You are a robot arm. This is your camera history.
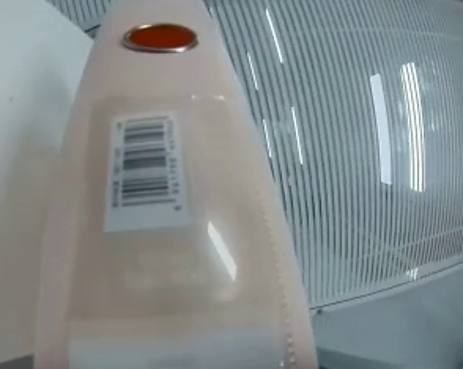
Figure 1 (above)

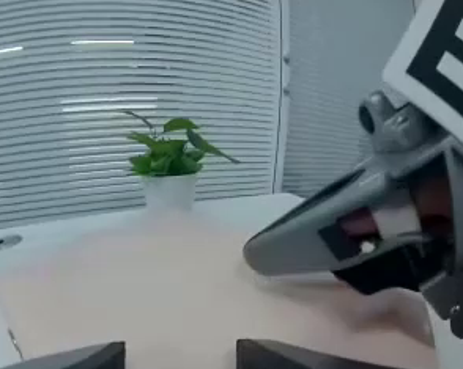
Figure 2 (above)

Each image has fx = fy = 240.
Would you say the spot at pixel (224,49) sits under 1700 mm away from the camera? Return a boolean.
true
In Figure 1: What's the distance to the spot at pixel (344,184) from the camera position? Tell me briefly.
764 mm, roughly.
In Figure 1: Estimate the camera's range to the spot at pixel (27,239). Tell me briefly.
About 122 mm from the camera.
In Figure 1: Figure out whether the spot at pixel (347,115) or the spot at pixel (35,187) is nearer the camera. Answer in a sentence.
That's the spot at pixel (35,187).
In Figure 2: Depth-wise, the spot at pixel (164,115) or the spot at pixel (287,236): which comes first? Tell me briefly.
The spot at pixel (287,236), I think.
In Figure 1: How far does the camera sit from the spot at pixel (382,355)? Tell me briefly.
Looks like 906 mm.
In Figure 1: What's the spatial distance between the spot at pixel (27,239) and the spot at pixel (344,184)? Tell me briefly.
815 mm
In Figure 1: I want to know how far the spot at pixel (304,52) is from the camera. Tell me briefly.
Close to 693 mm.
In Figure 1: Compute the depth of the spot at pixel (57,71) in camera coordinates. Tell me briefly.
Close to 217 mm.
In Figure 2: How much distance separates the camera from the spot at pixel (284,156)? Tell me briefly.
Roughly 859 mm.
